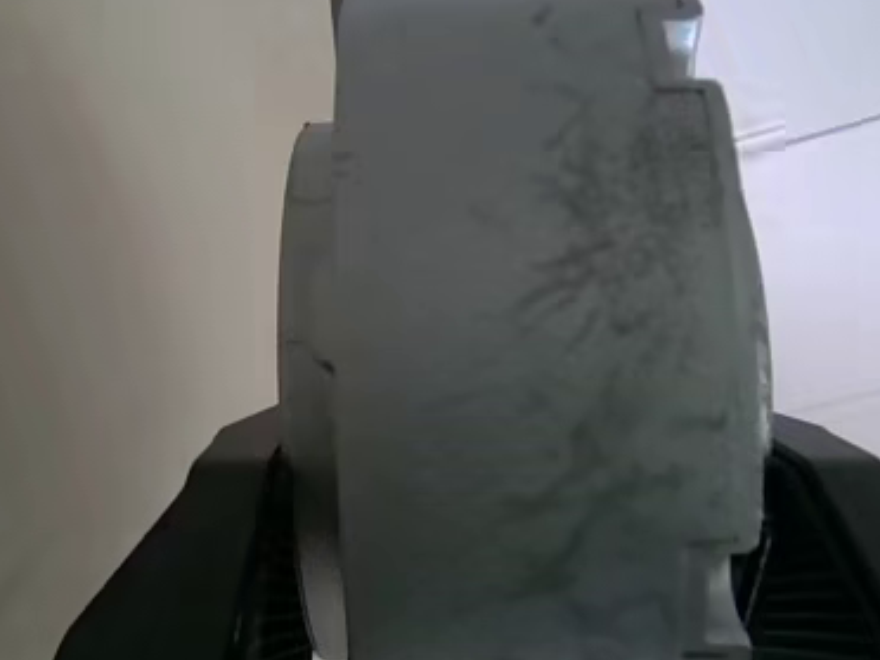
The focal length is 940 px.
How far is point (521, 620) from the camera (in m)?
0.07
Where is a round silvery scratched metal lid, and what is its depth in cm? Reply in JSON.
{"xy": [552, 353], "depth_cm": 6.7}
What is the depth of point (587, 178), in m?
0.07
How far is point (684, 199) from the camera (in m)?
0.07
